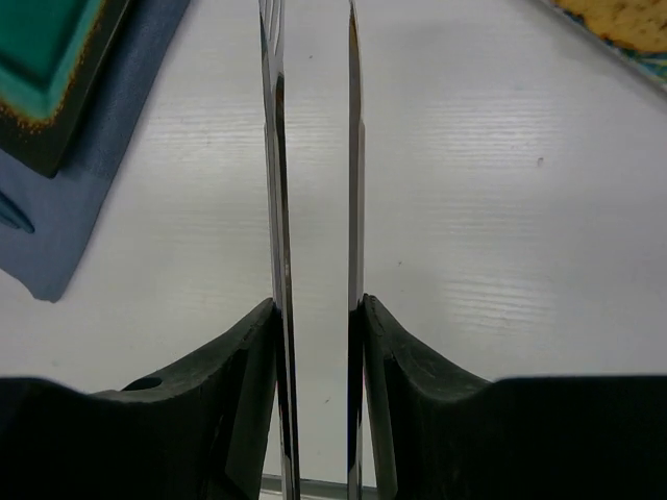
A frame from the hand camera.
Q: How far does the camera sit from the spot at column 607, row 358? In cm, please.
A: In camera coordinates, the spot at column 607, row 358 has a depth of 25.9 cm.
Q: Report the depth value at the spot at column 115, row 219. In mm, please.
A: The range from the camera to the spot at column 115, row 219 is 289 mm.
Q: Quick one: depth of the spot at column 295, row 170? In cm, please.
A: Seen from the camera, the spot at column 295, row 170 lies at a depth of 26.6 cm.
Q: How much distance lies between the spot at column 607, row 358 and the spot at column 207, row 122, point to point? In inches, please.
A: The real-world distance between the spot at column 607, row 358 and the spot at column 207, row 122 is approximately 11.8 in.
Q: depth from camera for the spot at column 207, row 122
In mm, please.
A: From the viewpoint of this photo, the spot at column 207, row 122 is 268 mm away.
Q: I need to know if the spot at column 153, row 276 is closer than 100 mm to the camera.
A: nope
